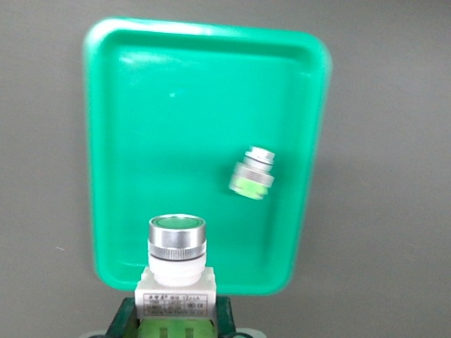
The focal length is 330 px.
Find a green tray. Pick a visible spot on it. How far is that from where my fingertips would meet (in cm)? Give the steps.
Where the fingertips would meet: pixel (177, 330), depth ≈ 16.4 cm
Green tray: pixel (182, 95), depth ≈ 38.8 cm
Ahead = object depth - fingertip depth = 38.8 - 16.4 = 22.4 cm
Right of the fingertips ≈ -0.7 cm
Down from the fingertips ≈ -19.4 cm
Distance = √(ahead² + right² + down²) = √(22.4² + (-0.7)² + (-19.4)²) = 29.6 cm
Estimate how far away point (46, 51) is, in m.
0.366
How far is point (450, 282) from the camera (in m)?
0.499
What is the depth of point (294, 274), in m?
0.483
